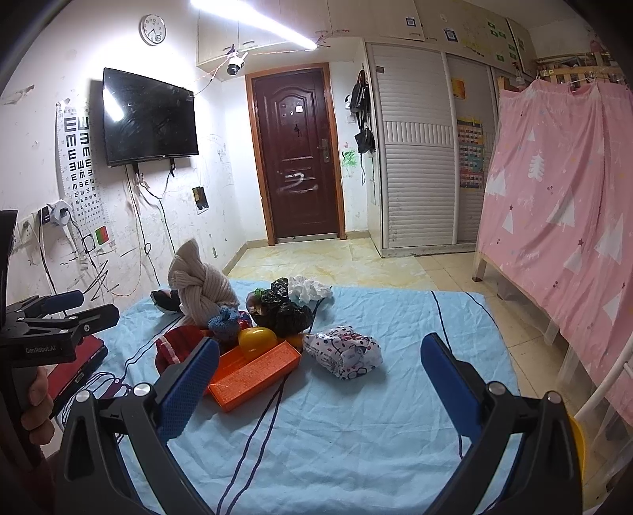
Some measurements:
Measured in 3D, the distance from the surface at (310, 172) to the wall television at pixel (148, 118) is 1.82 m.
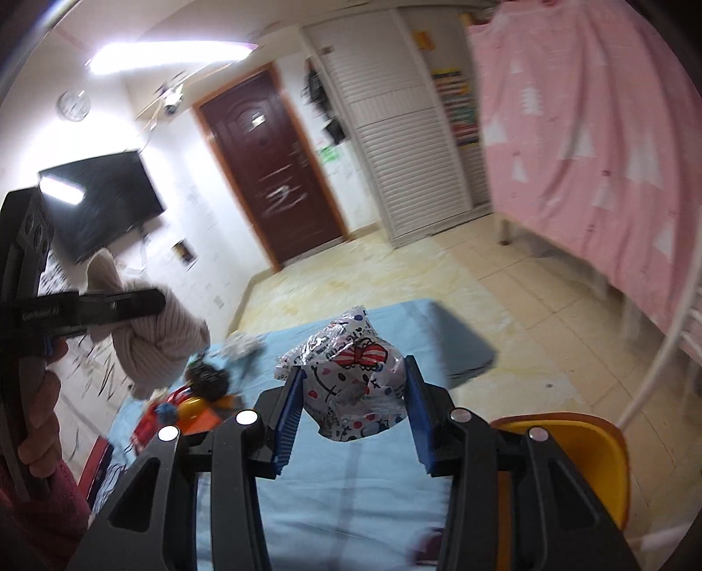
Measured in 3D, the distance from the blue cloth at pixel (351, 505) to the crumpled printed foil wrapper at pixel (347, 378) is 0.13 m.
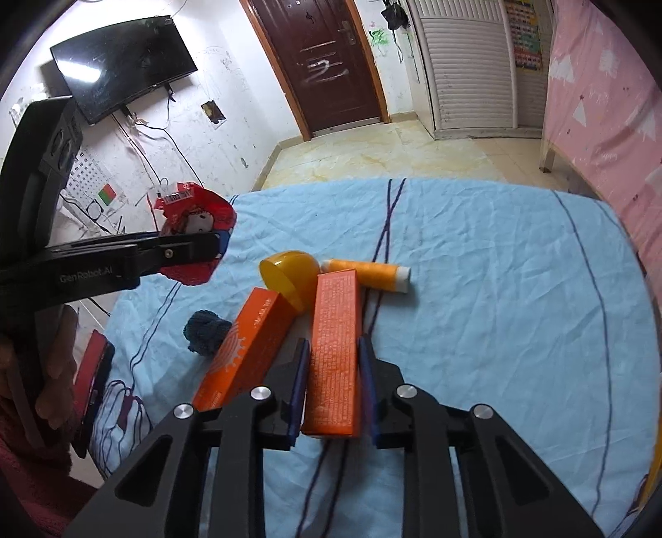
Measured in 3D, the distance from the cup at pixel (290, 277) to the surface at (442, 189) is 0.16 m.
